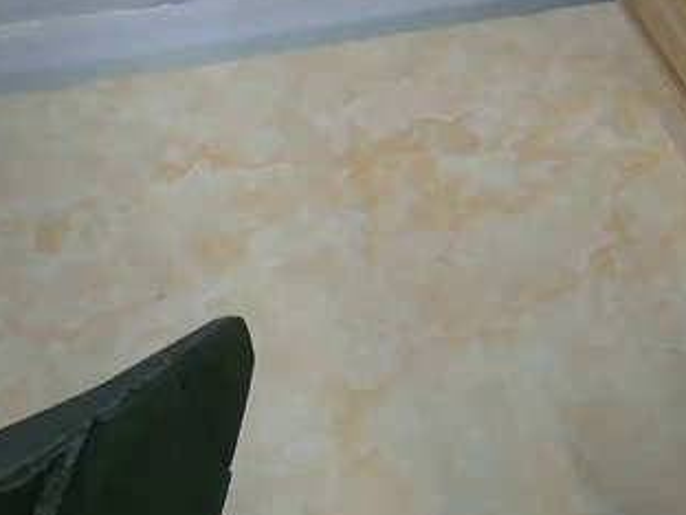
**Question:** Calculate the distance from the surface at (315, 425) to the surface at (157, 161).
Options: 28.7 cm | 16.0 cm
**Answer:** 16.0 cm

**Question:** How far does the surface at (684, 97) lie from the point of view of this shot?
Options: 47.1 cm | 73.6 cm
**Answer:** 47.1 cm

**Question:** I want the one farther from the camera, the surface at (315, 425) or the surface at (498, 135).
Options: the surface at (315, 425) | the surface at (498, 135)
**Answer:** the surface at (498, 135)

**Question:** Which sits further from the lens, the surface at (537, 12) or the surface at (372, 172)?
Options: the surface at (537, 12) | the surface at (372, 172)
**Answer:** the surface at (537, 12)

**Question:** Which is farther from the spot the photo was taken from, the surface at (157, 161) or the surface at (480, 476)?
Options: the surface at (157, 161) | the surface at (480, 476)
**Answer:** the surface at (157, 161)

